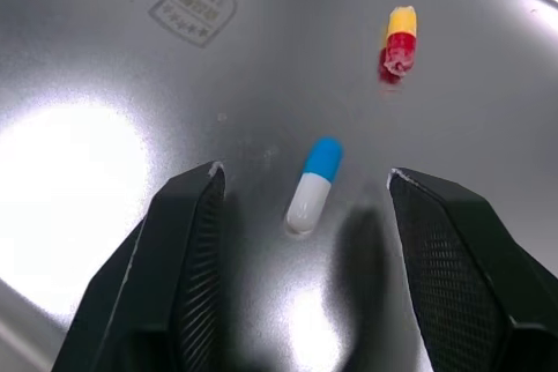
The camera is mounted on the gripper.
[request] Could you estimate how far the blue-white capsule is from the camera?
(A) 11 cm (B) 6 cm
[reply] A
